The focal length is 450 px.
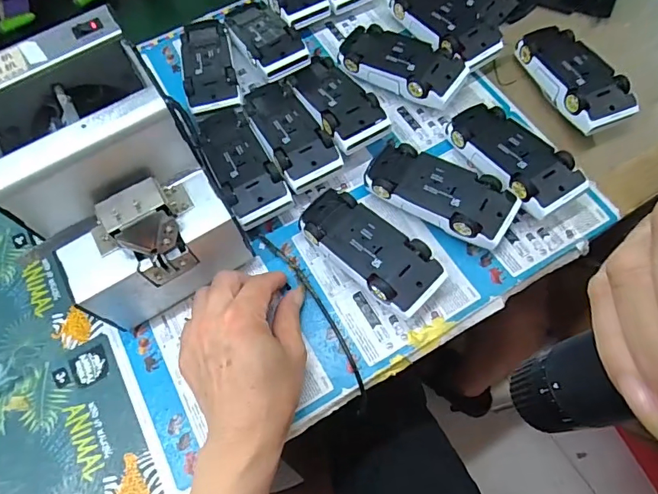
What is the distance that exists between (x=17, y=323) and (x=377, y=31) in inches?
17.16

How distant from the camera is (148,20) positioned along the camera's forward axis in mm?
584

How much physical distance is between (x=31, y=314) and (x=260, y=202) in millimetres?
223

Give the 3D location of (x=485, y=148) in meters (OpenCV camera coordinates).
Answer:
(0.138, -0.087, 0.399)

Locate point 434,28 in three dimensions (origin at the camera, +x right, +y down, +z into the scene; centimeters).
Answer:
(10.6, -22.0, 45.6)

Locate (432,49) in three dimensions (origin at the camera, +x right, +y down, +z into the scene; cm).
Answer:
(10.1, -19.2, 44.1)

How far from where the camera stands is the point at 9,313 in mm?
393

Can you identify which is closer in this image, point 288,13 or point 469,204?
point 469,204

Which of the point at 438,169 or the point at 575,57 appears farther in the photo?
the point at 575,57

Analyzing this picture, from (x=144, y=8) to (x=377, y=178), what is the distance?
0.426 meters

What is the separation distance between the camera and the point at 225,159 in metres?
0.407

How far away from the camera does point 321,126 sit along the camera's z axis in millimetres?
411

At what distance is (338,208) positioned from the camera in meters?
0.386

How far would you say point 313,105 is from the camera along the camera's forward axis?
1.385 ft

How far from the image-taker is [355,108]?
0.408 meters

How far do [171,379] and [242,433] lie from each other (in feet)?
0.351

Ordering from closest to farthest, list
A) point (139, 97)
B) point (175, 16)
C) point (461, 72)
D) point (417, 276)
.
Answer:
point (139, 97) < point (417, 276) < point (461, 72) < point (175, 16)

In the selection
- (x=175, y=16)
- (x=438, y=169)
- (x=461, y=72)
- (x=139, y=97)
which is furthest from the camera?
(x=175, y=16)

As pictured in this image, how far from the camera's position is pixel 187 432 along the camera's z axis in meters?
0.349

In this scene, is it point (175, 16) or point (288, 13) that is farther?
point (175, 16)

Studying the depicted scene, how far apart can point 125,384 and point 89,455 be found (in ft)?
0.180

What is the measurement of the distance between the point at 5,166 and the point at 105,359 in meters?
0.172

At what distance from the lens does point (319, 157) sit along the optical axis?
0.397 metres
